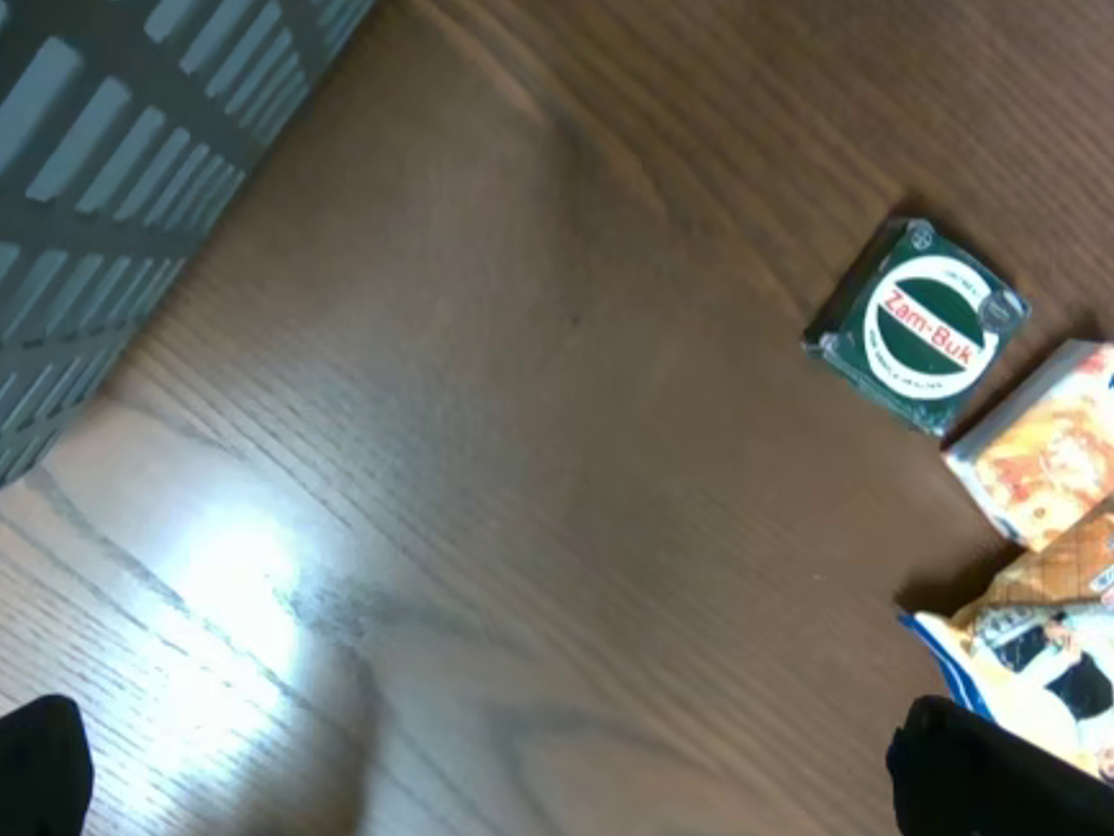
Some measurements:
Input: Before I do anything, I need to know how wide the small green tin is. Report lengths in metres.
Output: 0.064
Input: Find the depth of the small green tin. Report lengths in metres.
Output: 0.325
